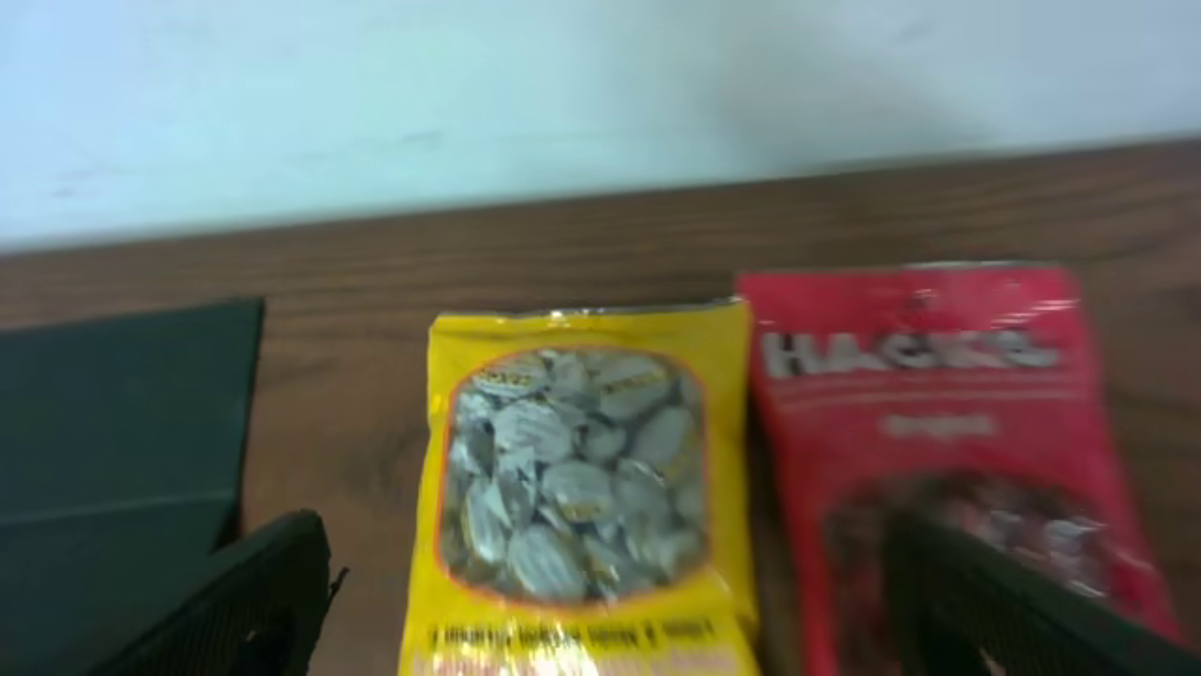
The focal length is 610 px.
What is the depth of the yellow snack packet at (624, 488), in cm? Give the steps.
Physical size: about 9.9 cm
Edge pixels: (420, 491), (745, 487)
Size in pixels = sqrt((745 - 420)^2 + (491 - 487)^2) = 325 px
Depth = focal length * physical size / size in pixels = 610 * 9.9 / 325 = 18.6 cm
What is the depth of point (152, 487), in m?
0.21
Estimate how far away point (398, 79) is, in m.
0.22
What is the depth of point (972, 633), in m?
0.07
